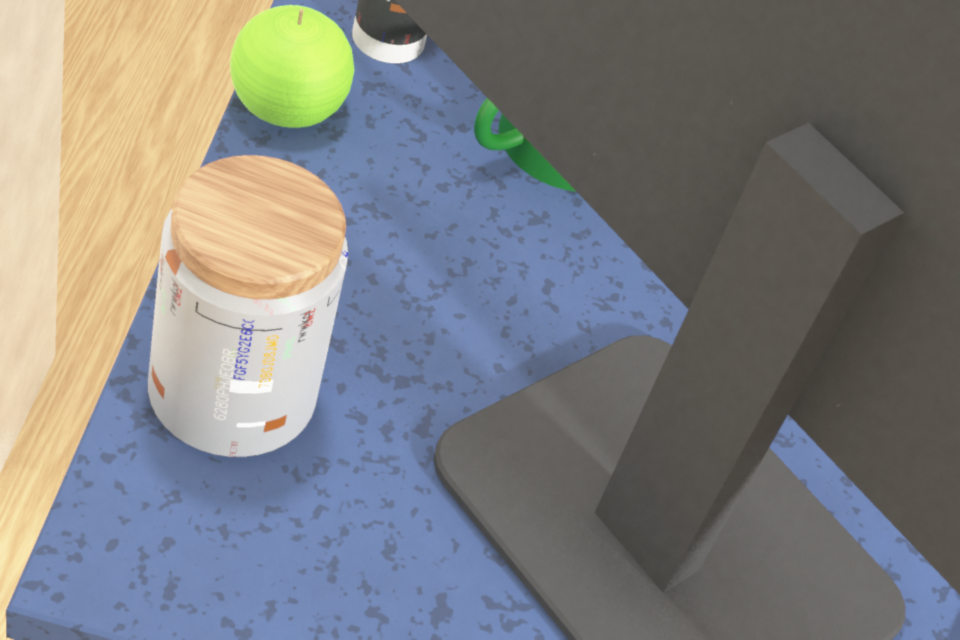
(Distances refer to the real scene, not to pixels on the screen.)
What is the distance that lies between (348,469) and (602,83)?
241mm

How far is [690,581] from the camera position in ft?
2.85

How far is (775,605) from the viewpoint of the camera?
0.87 meters

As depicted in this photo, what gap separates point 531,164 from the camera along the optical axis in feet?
3.42

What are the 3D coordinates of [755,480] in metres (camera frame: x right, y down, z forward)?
(0.147, 0.086, 0.920)

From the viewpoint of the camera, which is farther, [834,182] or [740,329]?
[740,329]

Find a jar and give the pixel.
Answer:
(245, 304)

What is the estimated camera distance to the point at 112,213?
2.00 m

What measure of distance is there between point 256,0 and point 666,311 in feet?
4.62

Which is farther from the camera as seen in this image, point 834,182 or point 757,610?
point 757,610

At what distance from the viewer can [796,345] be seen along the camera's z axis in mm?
713

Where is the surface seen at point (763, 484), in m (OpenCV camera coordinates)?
(0.152, 0.088, 0.919)

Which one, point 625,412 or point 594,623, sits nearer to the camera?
point 594,623

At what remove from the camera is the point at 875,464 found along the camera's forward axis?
29.22 inches

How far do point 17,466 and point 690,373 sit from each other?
1137 mm

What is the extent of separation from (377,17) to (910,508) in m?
0.49

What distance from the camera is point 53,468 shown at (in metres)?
1.76

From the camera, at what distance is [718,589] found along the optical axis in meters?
0.87
